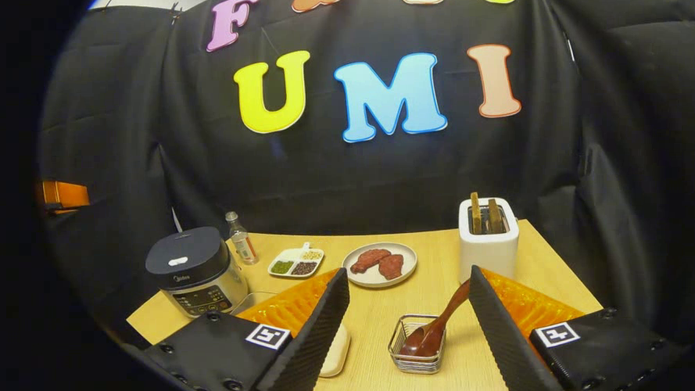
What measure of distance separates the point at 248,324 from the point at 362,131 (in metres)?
0.789

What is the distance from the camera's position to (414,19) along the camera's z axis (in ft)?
2.142

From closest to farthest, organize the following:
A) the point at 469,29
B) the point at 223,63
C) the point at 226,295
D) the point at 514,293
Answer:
the point at 514,293, the point at 226,295, the point at 469,29, the point at 223,63

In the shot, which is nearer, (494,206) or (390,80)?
(494,206)

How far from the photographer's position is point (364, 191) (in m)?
0.869

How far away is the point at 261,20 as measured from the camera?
760 mm

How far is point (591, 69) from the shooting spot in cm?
45.1

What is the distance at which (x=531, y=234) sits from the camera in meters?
0.582

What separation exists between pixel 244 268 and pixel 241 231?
0.144 m

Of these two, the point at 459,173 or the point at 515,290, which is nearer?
the point at 515,290

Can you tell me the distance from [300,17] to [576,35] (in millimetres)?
1093

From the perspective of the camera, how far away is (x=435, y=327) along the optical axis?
11.72 inches

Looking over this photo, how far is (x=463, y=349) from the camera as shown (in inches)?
12.56

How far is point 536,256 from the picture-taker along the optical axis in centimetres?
48.4

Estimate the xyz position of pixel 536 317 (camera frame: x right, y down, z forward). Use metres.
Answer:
(0.073, 0.063, 0.071)

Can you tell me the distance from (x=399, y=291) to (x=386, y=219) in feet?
1.264

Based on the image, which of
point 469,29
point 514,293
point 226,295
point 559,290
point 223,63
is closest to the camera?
point 514,293

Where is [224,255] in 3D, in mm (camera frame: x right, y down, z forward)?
(-298, 164, 531)

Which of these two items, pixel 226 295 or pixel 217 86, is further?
pixel 217 86

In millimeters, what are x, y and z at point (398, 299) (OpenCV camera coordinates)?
(98, 264, 504)

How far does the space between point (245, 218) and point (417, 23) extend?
1100mm

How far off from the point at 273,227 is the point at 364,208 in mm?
402

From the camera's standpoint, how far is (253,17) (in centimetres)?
76.3
